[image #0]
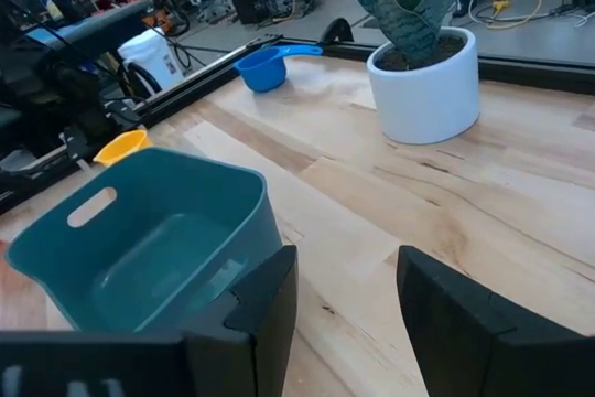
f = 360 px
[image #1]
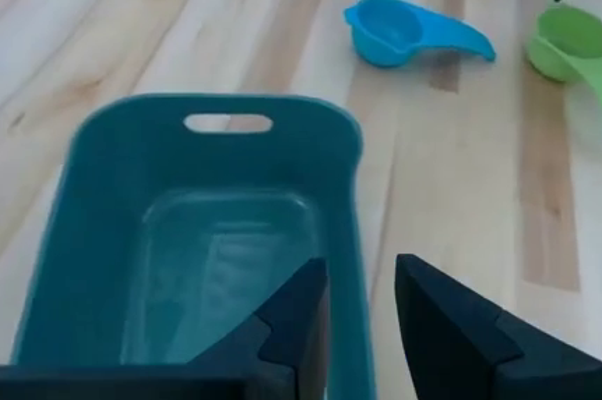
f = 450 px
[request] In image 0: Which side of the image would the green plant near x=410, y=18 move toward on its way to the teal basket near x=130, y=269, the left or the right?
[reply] Left.
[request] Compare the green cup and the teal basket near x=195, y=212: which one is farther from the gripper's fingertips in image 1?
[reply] The green cup.
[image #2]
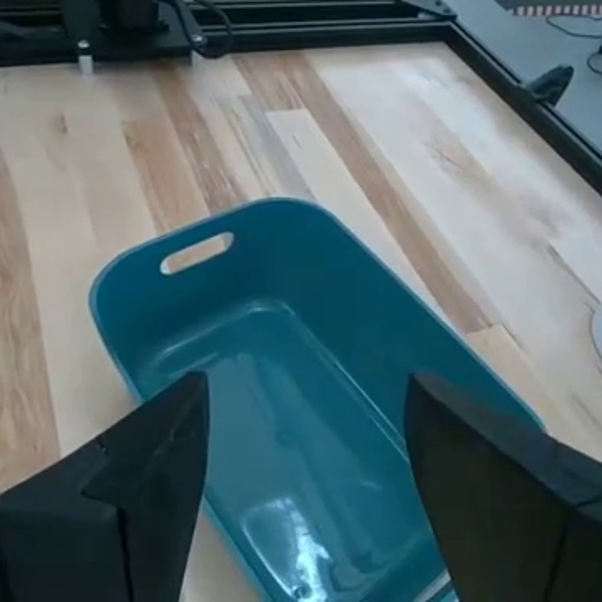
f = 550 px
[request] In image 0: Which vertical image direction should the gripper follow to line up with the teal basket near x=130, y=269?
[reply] Down.
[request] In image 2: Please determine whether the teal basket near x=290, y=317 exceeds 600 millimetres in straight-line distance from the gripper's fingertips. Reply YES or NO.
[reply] NO.
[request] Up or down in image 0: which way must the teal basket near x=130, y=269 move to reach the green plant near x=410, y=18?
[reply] Up.
